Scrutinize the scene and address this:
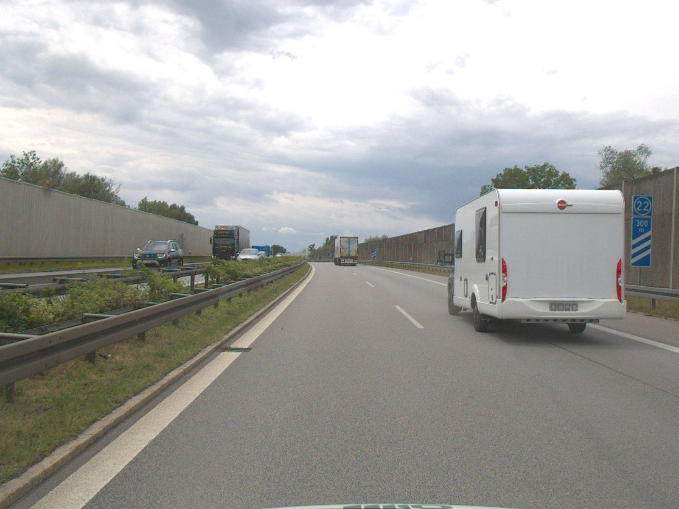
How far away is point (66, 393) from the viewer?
611cm

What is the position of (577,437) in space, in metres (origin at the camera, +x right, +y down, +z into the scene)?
(2.00, 1.46, 5.71)

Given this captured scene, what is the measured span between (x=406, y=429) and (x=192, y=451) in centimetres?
182

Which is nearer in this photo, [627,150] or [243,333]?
[243,333]

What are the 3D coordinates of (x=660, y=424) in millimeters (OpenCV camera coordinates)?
(2913, 1471, 6140)

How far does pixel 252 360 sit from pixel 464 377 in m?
3.04

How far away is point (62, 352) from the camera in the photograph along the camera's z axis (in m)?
6.23

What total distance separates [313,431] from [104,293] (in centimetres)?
480

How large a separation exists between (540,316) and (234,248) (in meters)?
63.9

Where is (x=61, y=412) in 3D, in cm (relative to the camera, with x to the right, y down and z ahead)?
(-232, 126, 582)

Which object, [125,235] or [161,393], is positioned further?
[125,235]

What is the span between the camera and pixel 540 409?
22.2 ft

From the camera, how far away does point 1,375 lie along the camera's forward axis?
200 inches

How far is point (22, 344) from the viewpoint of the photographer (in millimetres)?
5320

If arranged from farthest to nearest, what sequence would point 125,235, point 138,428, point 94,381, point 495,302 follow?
point 125,235, point 495,302, point 94,381, point 138,428

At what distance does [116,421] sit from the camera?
6049 mm

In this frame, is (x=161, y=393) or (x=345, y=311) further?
(x=345, y=311)

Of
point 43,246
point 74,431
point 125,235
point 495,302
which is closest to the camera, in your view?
point 74,431

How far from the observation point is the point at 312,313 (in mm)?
17296

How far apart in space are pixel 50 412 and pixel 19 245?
35333 millimetres

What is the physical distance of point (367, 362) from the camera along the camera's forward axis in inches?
379

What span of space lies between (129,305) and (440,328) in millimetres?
6566

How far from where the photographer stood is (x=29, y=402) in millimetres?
5957
